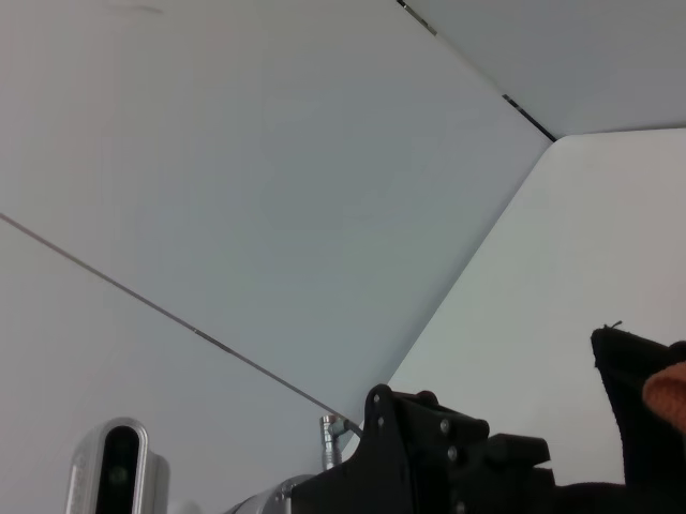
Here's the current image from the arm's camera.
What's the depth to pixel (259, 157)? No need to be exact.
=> Approximately 659 millimetres
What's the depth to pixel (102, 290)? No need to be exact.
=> Approximately 633 millimetres
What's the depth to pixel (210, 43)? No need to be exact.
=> Approximately 626 millimetres
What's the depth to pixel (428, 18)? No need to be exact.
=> Approximately 673 millimetres
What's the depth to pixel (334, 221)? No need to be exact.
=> Approximately 694 millimetres
